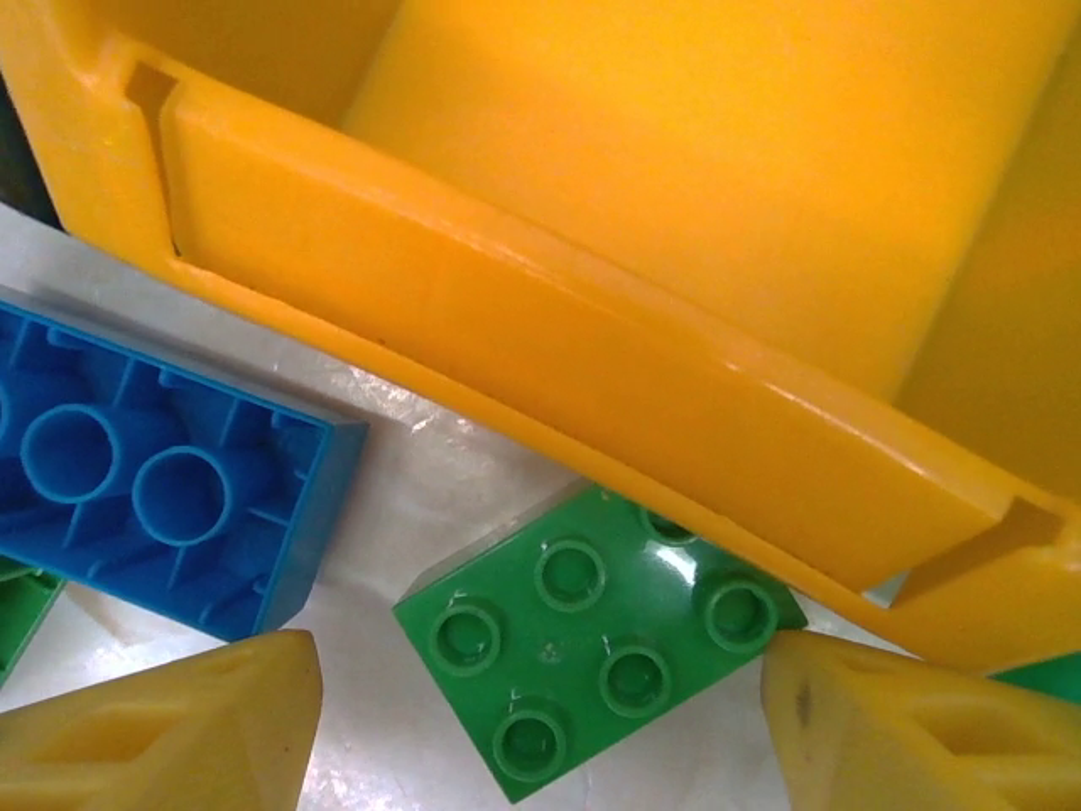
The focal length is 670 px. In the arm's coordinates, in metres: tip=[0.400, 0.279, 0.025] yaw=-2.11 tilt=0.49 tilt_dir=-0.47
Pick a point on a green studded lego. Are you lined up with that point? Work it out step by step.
Green studded lego: at (564, 634)
Where the gripper would land: (545, 663)
Gap right in the picture ~ 0.004 m
Gap up in the picture ~ 0.006 m
Picture right, in the arm's axes = (cos(yaw), sin(yaw)) = (cos(-2.11), sin(-2.11)) = (-0.513, -0.858)
Picture up, in the arm's axes = (-sin(yaw), cos(yaw)) = (0.858, -0.513)
Move = gap right * picture right + gap up * picture up = 0.004 * (-0.513, -0.858) + 0.006 * (0.858, -0.513) = (0.003, -0.007) m
New position = tip + move = (0.400, 0.279) + (0.003, -0.007) = (0.403, 0.272) m
Length of the move = sqrt(0.003**2 + (-0.007)**2) = 0.008 m
Lined up (within 0.02 m)? 0.008 < 0.02, so yes
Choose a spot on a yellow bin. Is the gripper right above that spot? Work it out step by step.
Yellow bin: at (740, 254)
Where the gripper would land: (545, 663)
Gap right in the picture ~ 0.031 m
Gap up in the picture ~ 0.061 m
Picture right, in the arm's axes = (cos(yaw), sin(yaw)) = (cos(-2.11), sin(-2.11)) = (-0.513, -0.858)
Picture up, in the arm's axes = (-sin(yaw), cos(yaw)) = (0.858, -0.513)
Move = gap right * picture right + gap up * picture up = 0.031 * (-0.513, -0.858) + 0.061 * (0.858, -0.513) = (0.036, -0.058) m
New position = tip + move = (0.400, 0.279) + (0.036, -0.058) = (0.436, 0.221) m
Length of the move = sqrt(0.036**2 + (-0.058)**2) = 0.068 m
Lined up (within 0.02 m)? 0.068 >= 0.02, so no
